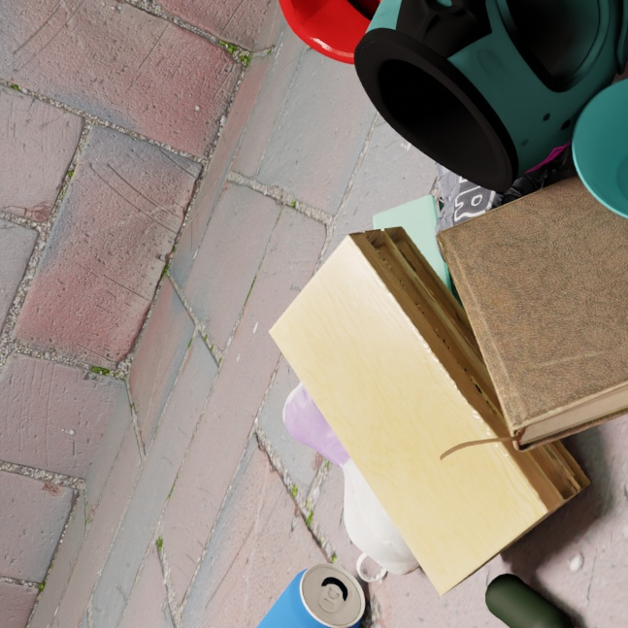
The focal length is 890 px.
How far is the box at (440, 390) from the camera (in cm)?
68.2
